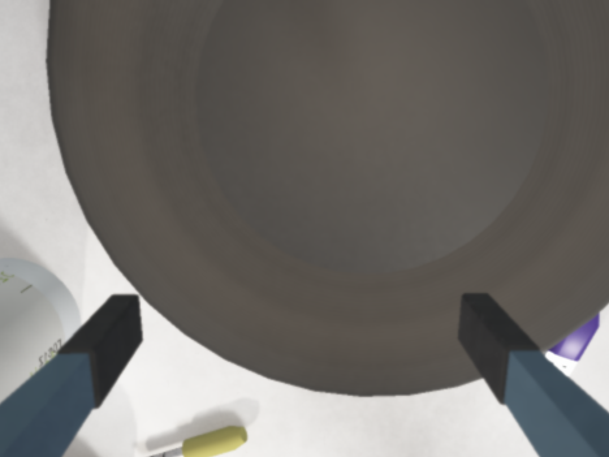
Left or right: where is the plate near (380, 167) relative to the jaws?
A: left
B: right
Answer: B
In image terms, is the plug near (199, 447) left of the end effector?
A: Yes
B: No
Answer: A
I need to center on the plug near (573, 346). Shift left or right?
A: right
B: left
Answer: A
which way to nudge the arm for the spot at pixel (404, 374), left or right
A: right
B: left
Answer: A
